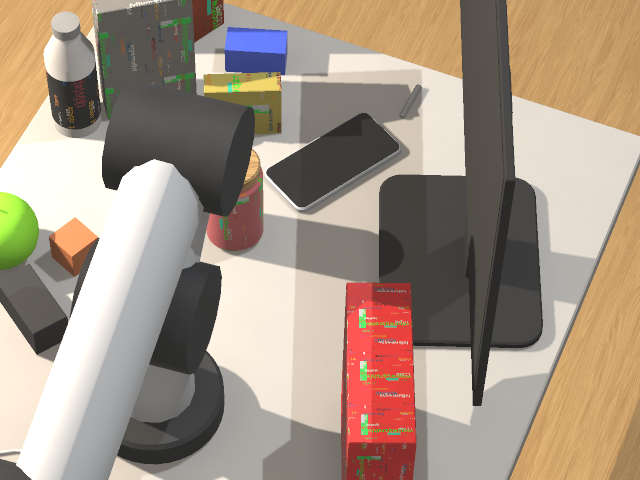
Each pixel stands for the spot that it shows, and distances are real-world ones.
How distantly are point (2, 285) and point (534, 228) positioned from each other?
0.566 metres

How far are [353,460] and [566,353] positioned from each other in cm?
131.0

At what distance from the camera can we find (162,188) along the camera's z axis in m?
1.828

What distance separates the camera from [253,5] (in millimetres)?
3487

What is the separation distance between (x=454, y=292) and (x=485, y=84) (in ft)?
1.199

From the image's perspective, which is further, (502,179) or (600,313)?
(600,313)

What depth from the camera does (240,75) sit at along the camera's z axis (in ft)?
7.276

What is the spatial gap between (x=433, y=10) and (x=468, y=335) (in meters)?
1.475

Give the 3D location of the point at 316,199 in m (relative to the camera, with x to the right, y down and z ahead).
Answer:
(-0.004, -0.044, 2.202)

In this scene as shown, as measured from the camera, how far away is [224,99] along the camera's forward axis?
221.3 centimetres

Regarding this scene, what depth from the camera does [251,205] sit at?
2107 mm

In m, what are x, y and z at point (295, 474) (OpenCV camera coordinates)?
(-0.024, 0.231, 2.009)

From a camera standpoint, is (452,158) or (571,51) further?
(571,51)

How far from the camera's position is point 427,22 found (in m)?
3.471

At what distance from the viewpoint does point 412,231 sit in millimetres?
2176

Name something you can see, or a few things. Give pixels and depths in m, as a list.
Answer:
- cube [72, 245]: 2.125 m
- block [33, 308]: 2.074 m

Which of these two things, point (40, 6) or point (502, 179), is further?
point (40, 6)

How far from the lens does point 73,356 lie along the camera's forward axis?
5.825ft
